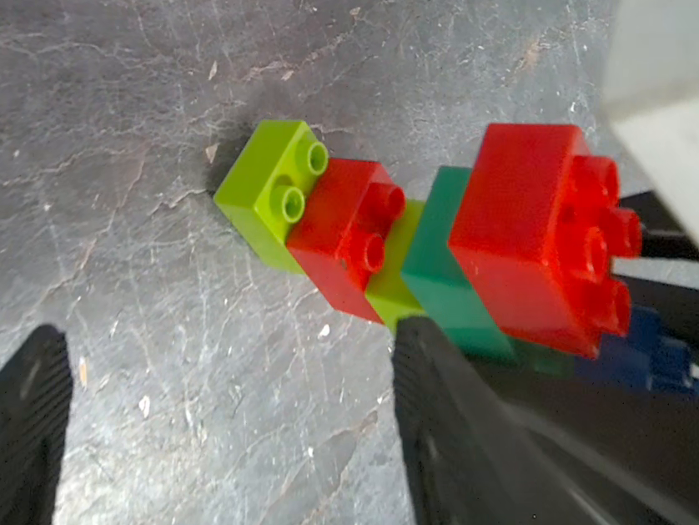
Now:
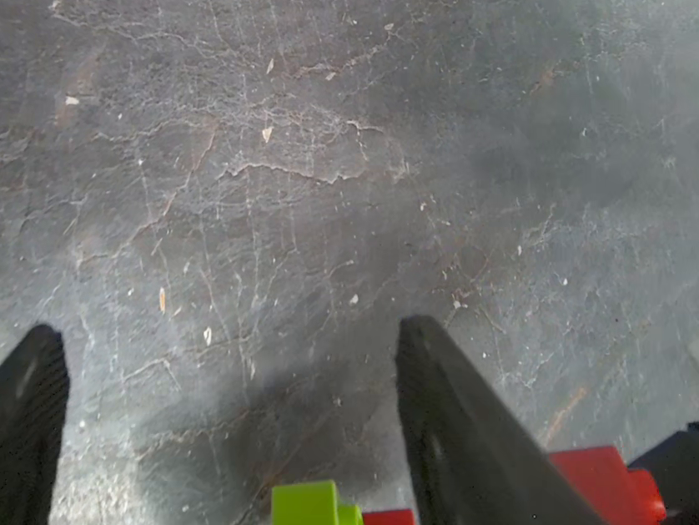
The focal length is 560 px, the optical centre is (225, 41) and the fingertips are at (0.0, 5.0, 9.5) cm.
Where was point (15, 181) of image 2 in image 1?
out of view
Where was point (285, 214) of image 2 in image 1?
[238, 245]
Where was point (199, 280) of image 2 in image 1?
[130, 341]
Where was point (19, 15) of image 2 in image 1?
out of view
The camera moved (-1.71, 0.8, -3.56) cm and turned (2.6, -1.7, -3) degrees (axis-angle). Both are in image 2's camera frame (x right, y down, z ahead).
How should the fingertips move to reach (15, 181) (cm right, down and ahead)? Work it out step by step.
In image 1: out of view, so can't triangulate
Depth by eye ≈ 15.7 cm
Right of the camera ≈ -5.9 cm
Down from the camera ≈ 3.7 cm
From the fingertips = (right, down, depth) - fingertips = (-5.9, 3.7, 15.7) - (0.0, 5.0, 9.5) = (-5.9, -1.3, 6.2) cm
Between the fingers? no
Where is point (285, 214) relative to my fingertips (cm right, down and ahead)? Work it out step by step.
In image 1: (238, 245)
Lens distortion: small
Corrected for the turn = (238, 245) rotated by (-2.6, 1.7, 3) degrees = (243, 275)
Parallax in y = 275 - 214 = 61 px
Pixels from centre = 275 - 41 = 234 px
Depth = (focal length · move down - pixels from centre · move ahead) / parallax = (560 · 0.8 - 234 · (-3.56)) / 61 = (448 - (-833.04)) / 61 = 1281.04 / 61 = 21.0 cm
Right of the camera ≈ 2.3 cm
Down from the camera ≈ 6.1 cm
From the fingertips = (right, down, depth) - fingertips = (2.3, 6.1, 21.0) - (0.0, 5.0, 9.5) = (2.3, 1.1, 11.5) cm
Between the fingers? no
